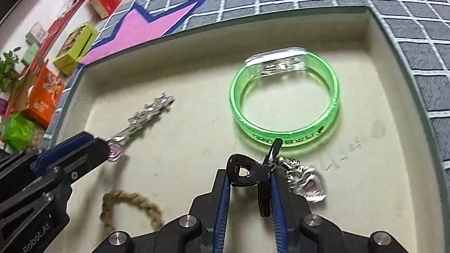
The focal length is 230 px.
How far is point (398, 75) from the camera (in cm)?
12.6
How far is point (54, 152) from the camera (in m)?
0.124
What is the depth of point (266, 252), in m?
0.117
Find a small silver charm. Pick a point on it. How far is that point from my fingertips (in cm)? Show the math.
Where the fingertips would meet: at (250, 183), depth: about 12.9 cm
Small silver charm: at (305, 182), depth: about 12.8 cm
Forward = object depth - fingertip depth = 12.8 - 12.9 = -0.1 cm
Right of the fingertips: about 3.2 cm
Down from the fingertips: about 0.0 cm
Distance = sqrt(forward^2 + right^2 + down^2) = sqrt((-0.1)^2 + 3.2^2 + 0.0^2) = 3.2 cm
